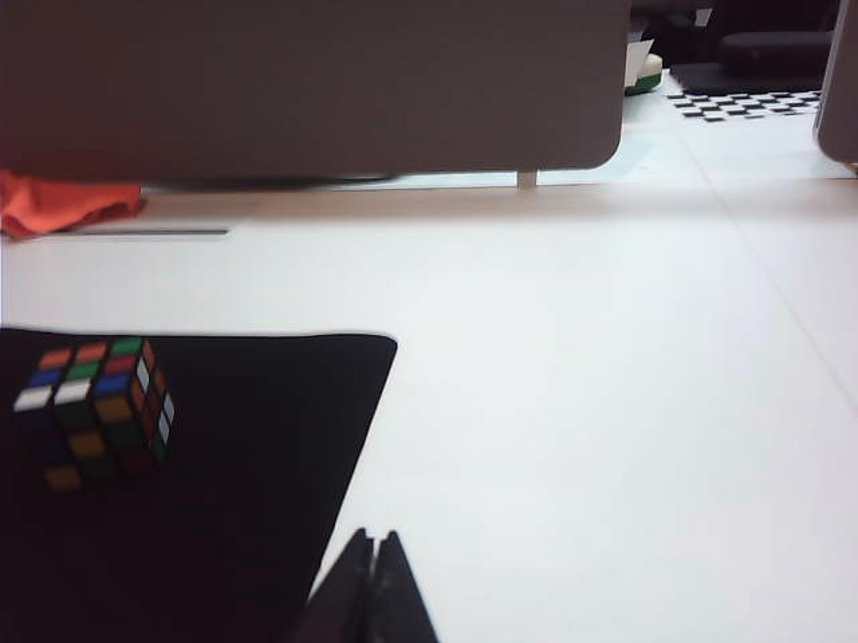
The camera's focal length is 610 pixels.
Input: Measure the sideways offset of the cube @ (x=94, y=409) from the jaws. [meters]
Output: 0.168 left
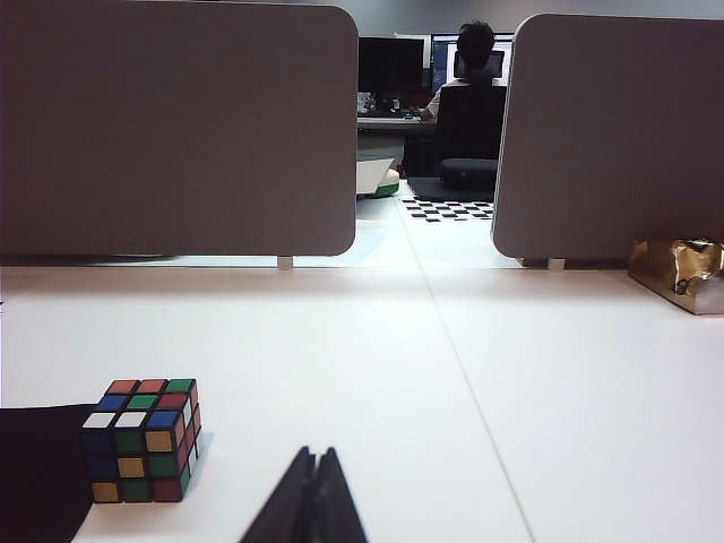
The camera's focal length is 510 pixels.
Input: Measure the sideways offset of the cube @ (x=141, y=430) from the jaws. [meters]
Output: 0.132 left
